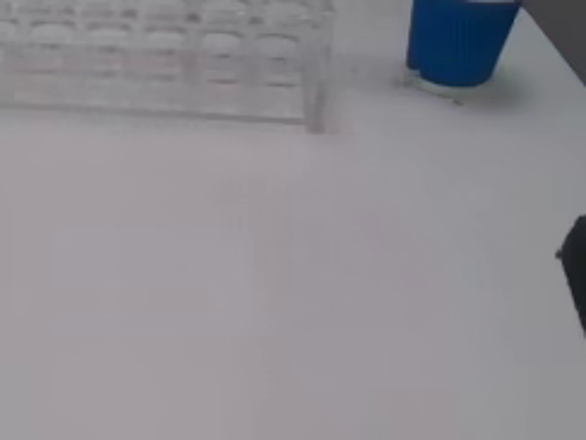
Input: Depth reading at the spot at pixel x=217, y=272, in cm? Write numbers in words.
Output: Thirty-seven centimetres
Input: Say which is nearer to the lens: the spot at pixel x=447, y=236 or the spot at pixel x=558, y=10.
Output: The spot at pixel x=447, y=236
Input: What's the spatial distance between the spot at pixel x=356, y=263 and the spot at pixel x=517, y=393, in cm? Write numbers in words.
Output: Ten centimetres
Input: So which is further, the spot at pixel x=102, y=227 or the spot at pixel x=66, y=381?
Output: The spot at pixel x=102, y=227
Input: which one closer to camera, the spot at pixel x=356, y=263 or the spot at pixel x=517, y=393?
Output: The spot at pixel x=517, y=393
